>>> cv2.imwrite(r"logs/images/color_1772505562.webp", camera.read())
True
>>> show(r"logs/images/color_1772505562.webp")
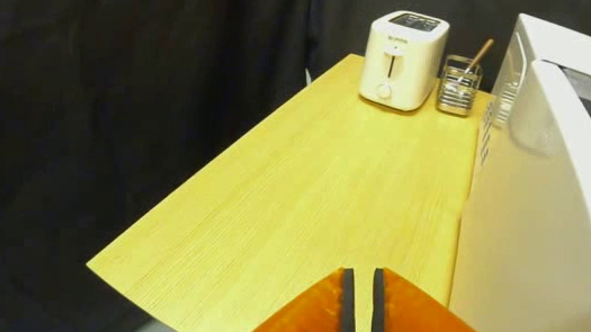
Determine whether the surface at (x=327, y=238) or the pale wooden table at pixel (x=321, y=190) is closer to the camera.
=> The surface at (x=327, y=238)
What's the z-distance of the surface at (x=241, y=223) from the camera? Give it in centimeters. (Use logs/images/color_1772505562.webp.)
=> 42.6 centimetres
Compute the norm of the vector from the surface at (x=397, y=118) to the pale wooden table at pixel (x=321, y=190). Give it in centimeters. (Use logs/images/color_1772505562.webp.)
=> 27.4 centimetres
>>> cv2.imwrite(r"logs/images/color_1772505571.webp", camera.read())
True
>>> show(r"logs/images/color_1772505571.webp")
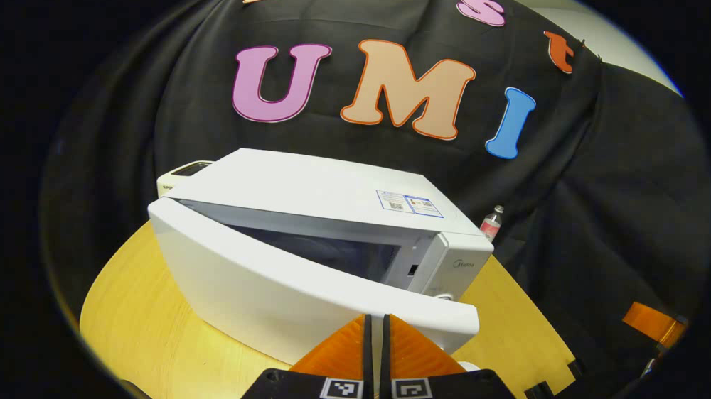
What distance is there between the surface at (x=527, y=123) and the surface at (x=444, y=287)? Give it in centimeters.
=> 79.4 centimetres
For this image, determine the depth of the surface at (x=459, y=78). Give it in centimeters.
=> 57.8 centimetres
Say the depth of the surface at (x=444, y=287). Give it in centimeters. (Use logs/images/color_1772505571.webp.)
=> 27.0 centimetres
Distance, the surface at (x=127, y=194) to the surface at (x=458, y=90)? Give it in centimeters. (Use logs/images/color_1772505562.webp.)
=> 71.5 centimetres
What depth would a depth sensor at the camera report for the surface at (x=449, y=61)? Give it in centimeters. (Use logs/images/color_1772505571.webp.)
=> 55.1 centimetres
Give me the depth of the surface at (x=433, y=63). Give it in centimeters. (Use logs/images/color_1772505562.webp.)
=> 64.3 centimetres
